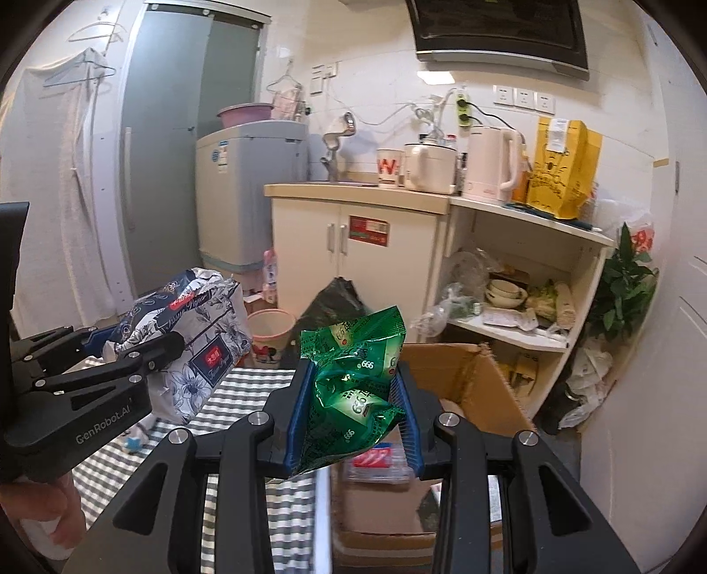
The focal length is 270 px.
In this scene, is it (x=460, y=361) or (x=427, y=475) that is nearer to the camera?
(x=427, y=475)

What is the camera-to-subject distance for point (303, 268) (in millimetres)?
1068

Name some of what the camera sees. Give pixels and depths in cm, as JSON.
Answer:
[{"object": "crinkly green packet", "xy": [354, 389], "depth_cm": 10.3}, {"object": "cardboard box", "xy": [486, 384], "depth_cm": 36.1}]

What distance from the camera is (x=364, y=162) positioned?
3.935 feet

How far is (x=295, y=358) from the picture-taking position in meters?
0.941

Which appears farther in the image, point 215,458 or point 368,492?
point 368,492

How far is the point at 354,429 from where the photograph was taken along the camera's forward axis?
0.092 meters

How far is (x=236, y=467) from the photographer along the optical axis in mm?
54

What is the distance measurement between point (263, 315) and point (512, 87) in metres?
1.469

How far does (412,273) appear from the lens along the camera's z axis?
80.8cm

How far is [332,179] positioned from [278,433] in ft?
4.188

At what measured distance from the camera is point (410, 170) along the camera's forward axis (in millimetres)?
722

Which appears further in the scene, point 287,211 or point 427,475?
point 287,211

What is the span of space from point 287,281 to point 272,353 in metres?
0.314

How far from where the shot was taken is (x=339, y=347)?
0.121 m

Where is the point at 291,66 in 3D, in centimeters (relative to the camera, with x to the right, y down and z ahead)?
(-37.4, -139.3, 118.2)

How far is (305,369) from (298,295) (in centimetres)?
105.7

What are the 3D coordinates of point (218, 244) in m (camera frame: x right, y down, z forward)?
(-0.657, -0.252, 1.198)
